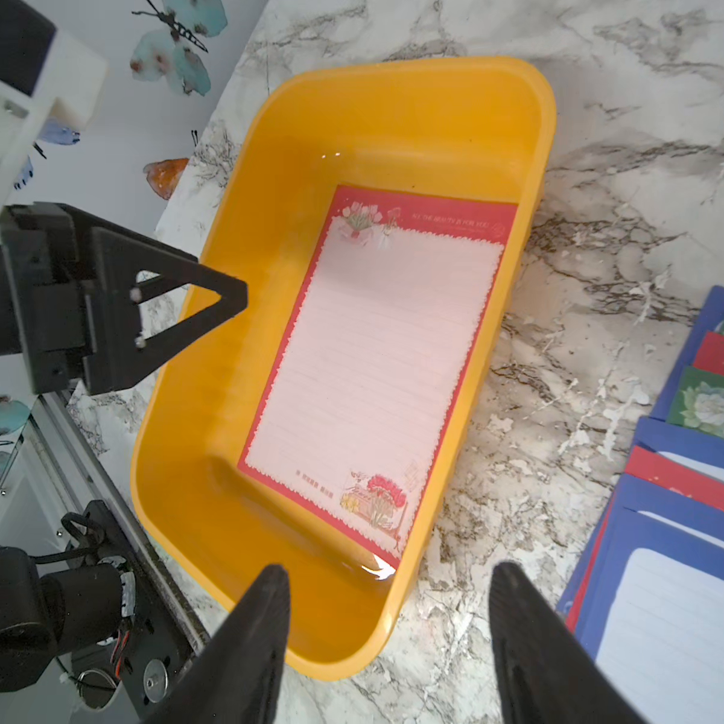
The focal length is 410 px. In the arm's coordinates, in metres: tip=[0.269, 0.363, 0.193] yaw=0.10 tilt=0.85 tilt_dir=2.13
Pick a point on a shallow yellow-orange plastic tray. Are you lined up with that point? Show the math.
Shallow yellow-orange plastic tray: pixel (441, 127)
Spot straight below the gripper: (512, 525)
Gap right in the picture ≈ -0.024 m
Gap up in the picture ≈ 0.259 m
Picture right, in the arm's axes = (cos(yaw), sin(yaw)) = (cos(0.10), sin(0.10)) = (0.995, 0.100)
Picture up, in the arm's axes = (-sin(yaw), cos(yaw)) = (-0.100, 0.995)
Move = gap right · picture right + gap up · picture up = -0.024 · (0.995, 0.100) + 0.259 · (-0.100, 0.995) = (-0.050, 0.255) m
New position = tip + move = (0.269, 0.363) + (-0.050, 0.255) = (0.219, 0.618) m
Distance to move = √((-0.050)² + 0.255²) = 0.260 m
Lined up (within 0.02 m)? 0.260 ≥ 0.02, so no
